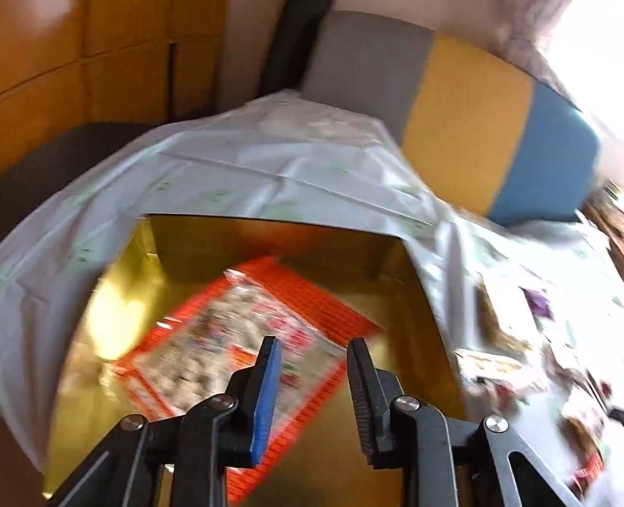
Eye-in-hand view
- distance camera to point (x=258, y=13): 99.0 cm
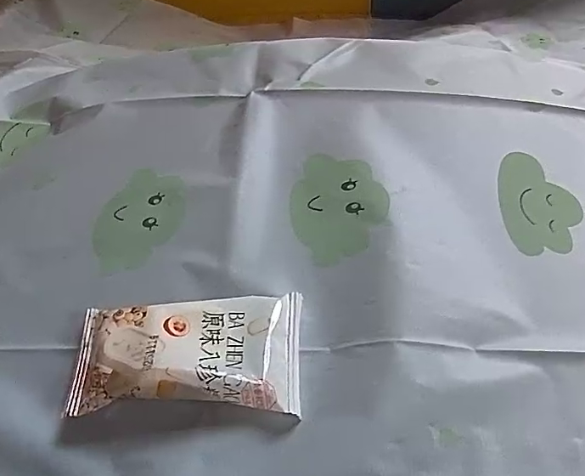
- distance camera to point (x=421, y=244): 22.4 cm
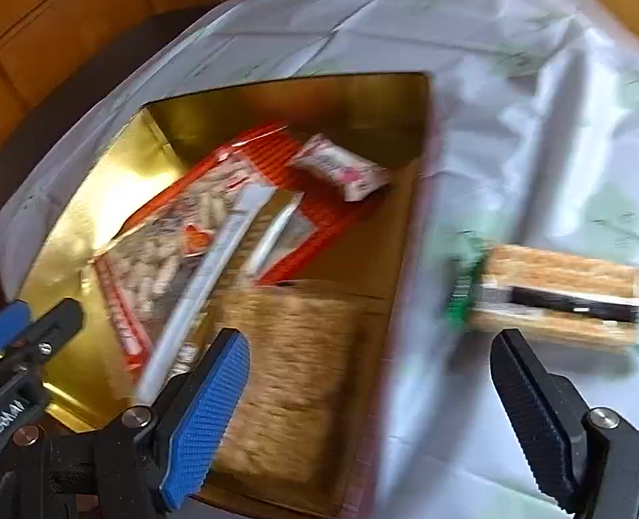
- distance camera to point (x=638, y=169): 22.4 cm
